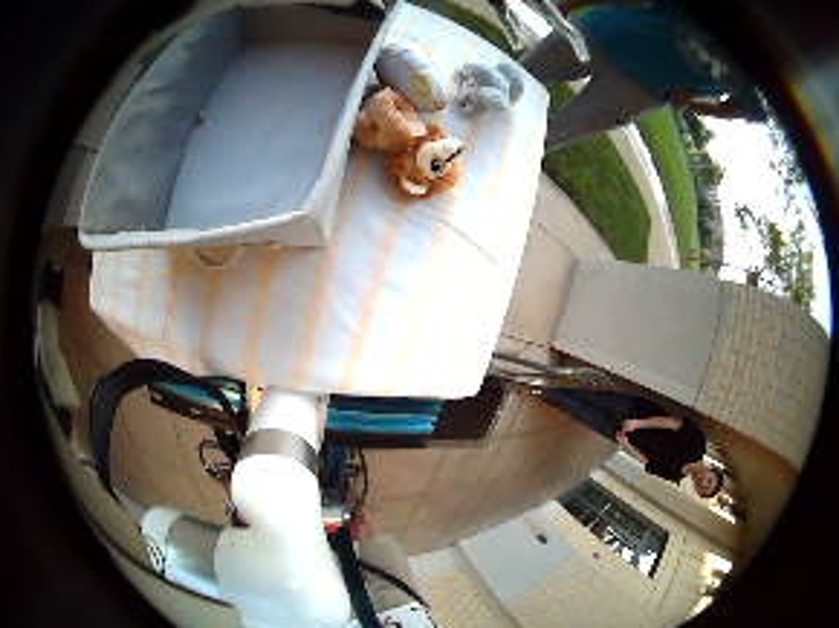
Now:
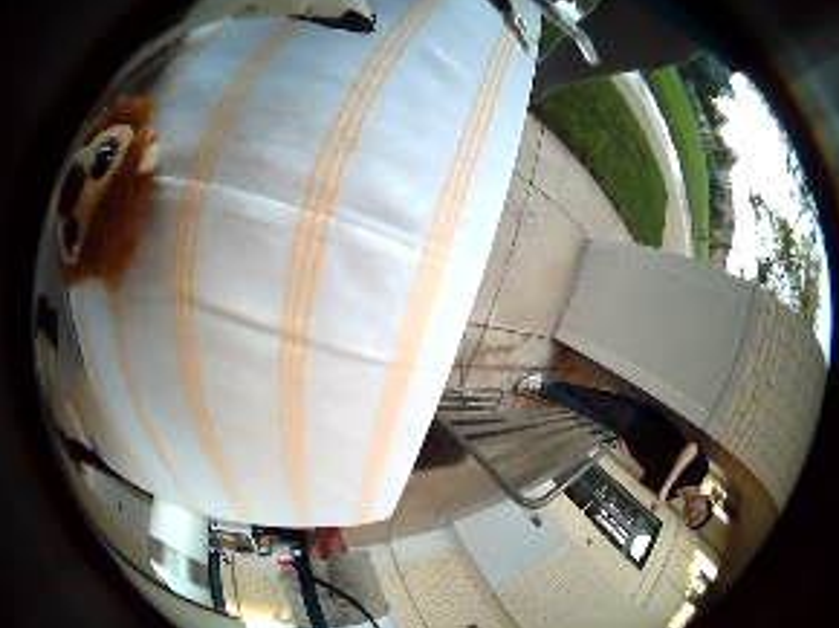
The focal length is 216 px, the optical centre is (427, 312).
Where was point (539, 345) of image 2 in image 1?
[539, 353]
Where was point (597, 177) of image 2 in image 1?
[581, 208]
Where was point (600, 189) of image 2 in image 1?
[584, 217]
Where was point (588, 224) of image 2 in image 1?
[576, 247]
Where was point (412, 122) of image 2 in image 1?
[507, 188]
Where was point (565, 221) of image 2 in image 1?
[557, 246]
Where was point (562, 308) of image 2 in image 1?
[558, 320]
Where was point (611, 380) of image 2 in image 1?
[605, 378]
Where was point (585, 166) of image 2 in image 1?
[571, 198]
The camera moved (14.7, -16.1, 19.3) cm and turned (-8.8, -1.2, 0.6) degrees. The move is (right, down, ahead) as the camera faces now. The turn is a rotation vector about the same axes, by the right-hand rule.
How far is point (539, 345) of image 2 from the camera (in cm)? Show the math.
Match in image 1: (539, 353)
Lens distortion: too large to triangulate
Estimated depth ≈ 140.3 cm
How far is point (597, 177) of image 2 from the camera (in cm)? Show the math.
Match in image 1: (581, 208)
Lens distortion: too large to triangulate
Estimated depth ≈ 114.8 cm
